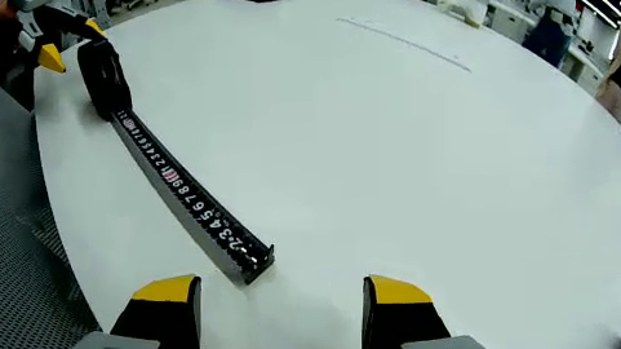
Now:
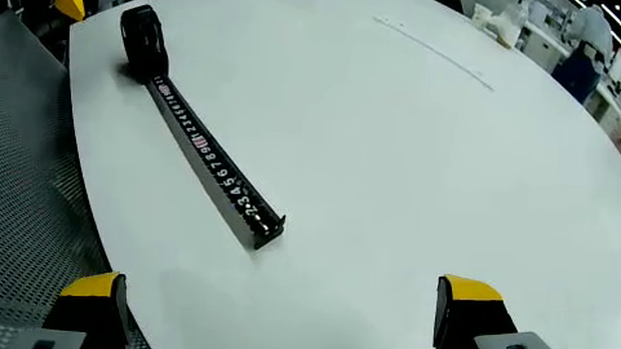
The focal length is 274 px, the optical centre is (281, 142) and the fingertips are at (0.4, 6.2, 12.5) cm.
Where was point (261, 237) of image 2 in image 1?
[250, 272]
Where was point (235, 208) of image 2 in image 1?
[217, 244]
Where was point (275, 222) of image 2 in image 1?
[264, 252]
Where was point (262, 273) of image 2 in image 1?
[258, 307]
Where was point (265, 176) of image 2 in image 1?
[244, 202]
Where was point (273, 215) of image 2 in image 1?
[259, 245]
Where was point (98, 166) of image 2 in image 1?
[71, 212]
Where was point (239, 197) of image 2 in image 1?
[220, 230]
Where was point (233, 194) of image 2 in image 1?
[213, 228]
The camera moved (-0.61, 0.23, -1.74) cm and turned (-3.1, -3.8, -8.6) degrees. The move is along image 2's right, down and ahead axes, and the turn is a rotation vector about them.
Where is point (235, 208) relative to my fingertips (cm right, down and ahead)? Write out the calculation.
Match in image 1: (217, 244)
Lens distortion: too large to triangulate
Depth by eye ≈ 18.4 cm
Right of the camera ≈ -3.2 cm
Down from the camera ≈ 4.6 cm
From the fingertips = (right, down, depth) - fingertips = (-3.2, 4.6, 18.4) - (0.4, 6.2, 12.5) = (-3.6, -1.6, 5.9) cm
Between the fingers? no
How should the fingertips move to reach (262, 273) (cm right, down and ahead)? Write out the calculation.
Match in image 1: (258, 307)
Lens distortion: too large to triangulate
Depth by eye ≈ 16.2 cm
Right of the camera ≈ -1.2 cm
Down from the camera ≈ 8.4 cm
From the fingertips = (right, down, depth) - fingertips = (-1.2, 8.4, 16.2) - (0.4, 6.2, 12.5) = (-1.6, 2.2, 3.7) cm
Between the fingers? no
